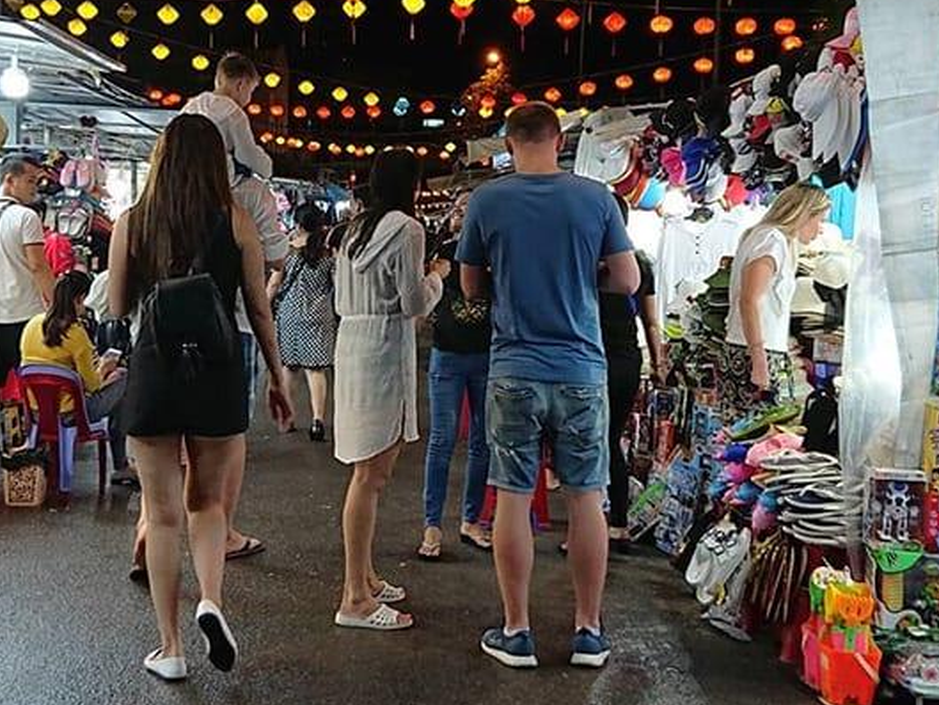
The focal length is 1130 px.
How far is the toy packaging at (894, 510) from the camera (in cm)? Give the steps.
Opposite edges: (894, 469), (894, 542)
True size ≈ 26.3 cm
Apparent size = 542 - 469 = 73 px
Distance = focal length * true size / apparent size = 1130 * 26.3 / 73 = 407.1 cm
